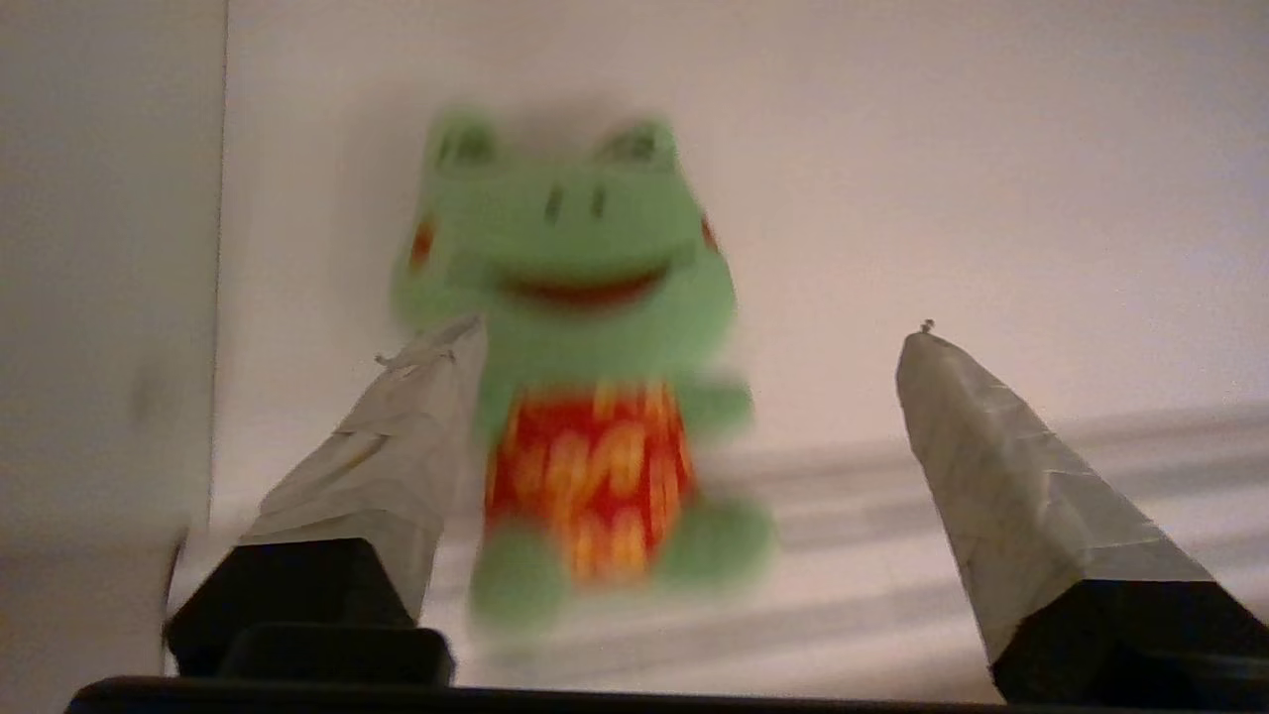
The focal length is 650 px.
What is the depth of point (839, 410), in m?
0.309
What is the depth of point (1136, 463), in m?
0.340
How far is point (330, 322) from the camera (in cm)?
27.2
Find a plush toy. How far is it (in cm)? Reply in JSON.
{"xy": [561, 246], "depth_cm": 21.7}
